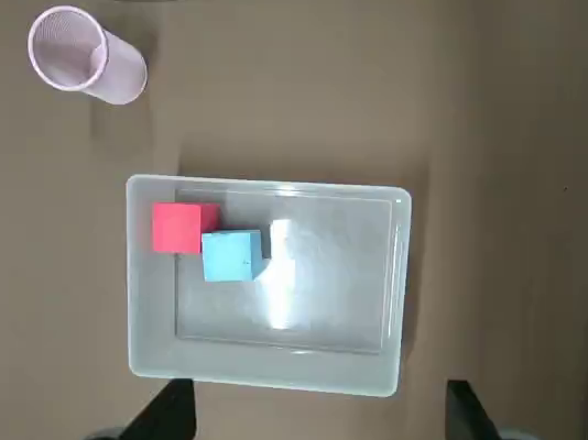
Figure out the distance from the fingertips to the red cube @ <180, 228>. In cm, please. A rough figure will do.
42
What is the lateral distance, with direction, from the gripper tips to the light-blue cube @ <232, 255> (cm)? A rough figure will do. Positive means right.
-14
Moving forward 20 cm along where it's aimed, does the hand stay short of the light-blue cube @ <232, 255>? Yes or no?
Yes
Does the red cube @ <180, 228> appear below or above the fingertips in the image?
Above
